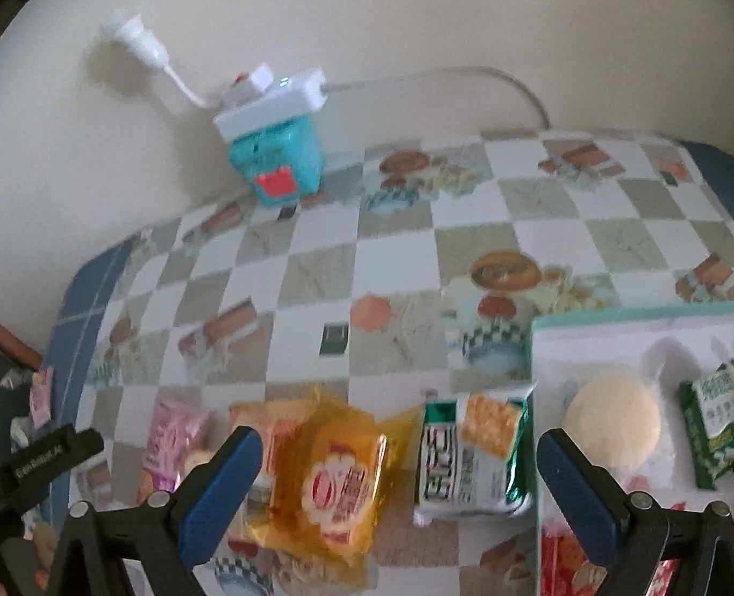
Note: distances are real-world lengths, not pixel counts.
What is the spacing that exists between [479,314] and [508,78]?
27.6 cm

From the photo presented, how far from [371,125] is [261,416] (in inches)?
12.71

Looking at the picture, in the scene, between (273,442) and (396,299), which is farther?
(396,299)

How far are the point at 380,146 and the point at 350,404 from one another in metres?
0.298

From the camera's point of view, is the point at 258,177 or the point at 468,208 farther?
the point at 258,177

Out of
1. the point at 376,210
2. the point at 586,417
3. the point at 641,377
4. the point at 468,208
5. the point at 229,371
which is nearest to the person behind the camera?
the point at 586,417

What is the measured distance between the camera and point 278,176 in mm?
319

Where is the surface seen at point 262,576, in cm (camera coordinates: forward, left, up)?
(15.3, 7.6, -18.1)

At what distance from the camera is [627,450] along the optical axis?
0.349 ft

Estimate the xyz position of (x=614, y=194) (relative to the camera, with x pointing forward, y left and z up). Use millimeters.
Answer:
(242, -234, 108)

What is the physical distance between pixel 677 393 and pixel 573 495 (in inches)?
6.52

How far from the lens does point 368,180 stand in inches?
13.15

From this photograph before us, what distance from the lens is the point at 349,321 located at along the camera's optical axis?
0.242 meters

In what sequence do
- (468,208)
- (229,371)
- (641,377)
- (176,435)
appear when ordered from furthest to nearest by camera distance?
(468,208)
(229,371)
(176,435)
(641,377)

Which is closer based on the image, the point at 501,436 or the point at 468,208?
the point at 501,436

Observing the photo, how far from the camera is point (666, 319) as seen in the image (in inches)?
6.09

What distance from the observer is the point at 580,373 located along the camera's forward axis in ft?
0.556

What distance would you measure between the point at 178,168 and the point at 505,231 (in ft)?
1.363

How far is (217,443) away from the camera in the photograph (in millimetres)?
217

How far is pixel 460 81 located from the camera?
294mm

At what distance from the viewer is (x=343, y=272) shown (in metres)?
0.270

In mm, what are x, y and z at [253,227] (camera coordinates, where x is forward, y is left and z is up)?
(348, 127, 80)

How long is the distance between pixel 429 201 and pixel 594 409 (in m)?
0.225
